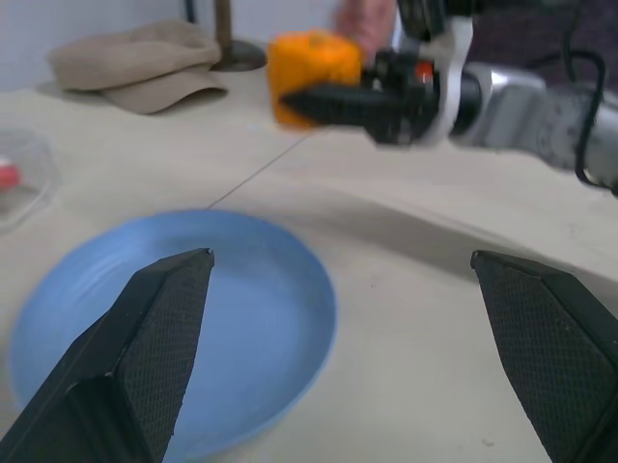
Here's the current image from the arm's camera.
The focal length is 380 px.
The real-world distance between point (532, 113) and point (549, 157) is approximately 3.5 centimeters.
Measured from the camera, point (549, 157) is 26.2 centimeters away.
The z-distance from the camera to point (480, 218) is 37.4 centimeters.
